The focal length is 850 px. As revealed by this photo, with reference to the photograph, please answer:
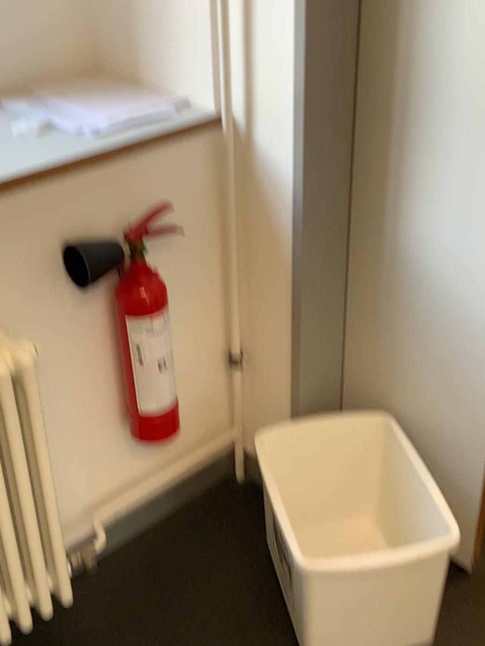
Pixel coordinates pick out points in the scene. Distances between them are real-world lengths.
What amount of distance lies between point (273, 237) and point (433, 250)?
1.13 ft

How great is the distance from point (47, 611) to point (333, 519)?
2.21 feet

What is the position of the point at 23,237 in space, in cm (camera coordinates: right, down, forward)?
(-40, -16, 156)

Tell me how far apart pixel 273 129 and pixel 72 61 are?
2.01 ft

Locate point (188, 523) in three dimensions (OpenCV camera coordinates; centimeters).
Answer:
(-13, 48, 209)

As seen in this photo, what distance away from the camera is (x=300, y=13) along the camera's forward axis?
1495 millimetres

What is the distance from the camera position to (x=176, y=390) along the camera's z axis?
2.01 m

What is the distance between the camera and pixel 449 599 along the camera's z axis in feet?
6.18

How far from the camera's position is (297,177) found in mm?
1661

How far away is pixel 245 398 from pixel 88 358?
498 millimetres

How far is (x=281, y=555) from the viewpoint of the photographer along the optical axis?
169 cm

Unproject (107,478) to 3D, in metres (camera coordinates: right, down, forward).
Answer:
(-0.31, 0.36, 1.97)

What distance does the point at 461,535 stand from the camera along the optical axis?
190 centimetres

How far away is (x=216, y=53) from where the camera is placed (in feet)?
5.58

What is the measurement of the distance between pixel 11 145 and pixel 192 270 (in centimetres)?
51

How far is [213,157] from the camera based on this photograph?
1790mm

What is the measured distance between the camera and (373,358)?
193cm
